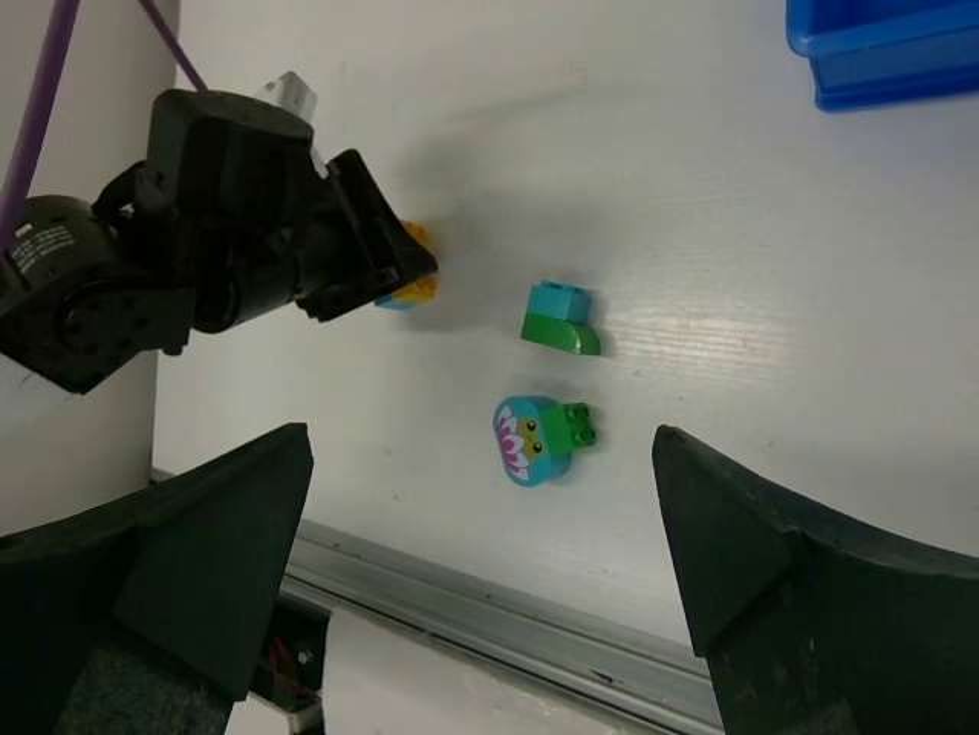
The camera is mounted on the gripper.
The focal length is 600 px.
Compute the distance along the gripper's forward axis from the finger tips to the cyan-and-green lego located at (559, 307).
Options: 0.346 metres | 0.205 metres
0.205 metres
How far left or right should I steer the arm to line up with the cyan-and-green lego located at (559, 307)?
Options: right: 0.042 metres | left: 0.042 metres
right: 0.042 metres
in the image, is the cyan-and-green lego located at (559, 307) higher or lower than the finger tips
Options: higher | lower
higher
